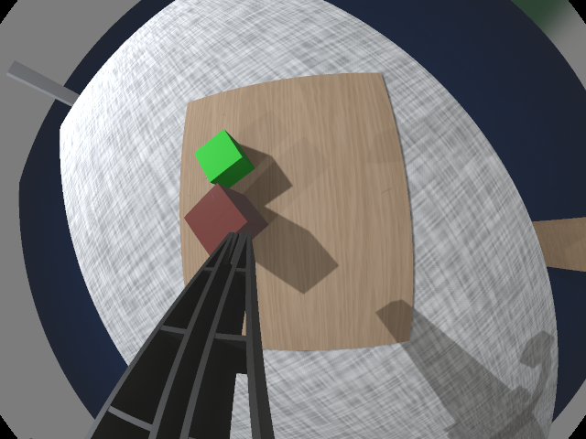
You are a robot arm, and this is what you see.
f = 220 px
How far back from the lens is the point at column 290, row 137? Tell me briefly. 190 mm from the camera.
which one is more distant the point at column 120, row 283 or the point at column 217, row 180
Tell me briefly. I think the point at column 120, row 283.
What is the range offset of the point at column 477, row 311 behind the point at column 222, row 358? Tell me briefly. 102 mm more distance.
